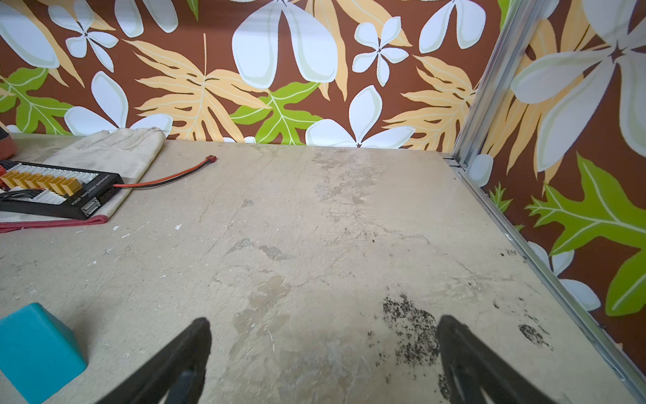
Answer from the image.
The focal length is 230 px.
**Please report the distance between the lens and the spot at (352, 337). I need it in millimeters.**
I'd say 193 mm.

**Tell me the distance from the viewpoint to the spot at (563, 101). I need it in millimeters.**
Looks like 305 mm.

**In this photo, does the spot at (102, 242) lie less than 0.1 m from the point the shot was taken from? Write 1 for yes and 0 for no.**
0

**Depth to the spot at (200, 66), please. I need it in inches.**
Approximately 16.3 in.

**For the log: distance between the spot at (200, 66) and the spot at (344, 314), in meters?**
They're about 0.456 m apart.

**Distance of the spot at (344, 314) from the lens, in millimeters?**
The depth is 206 mm.

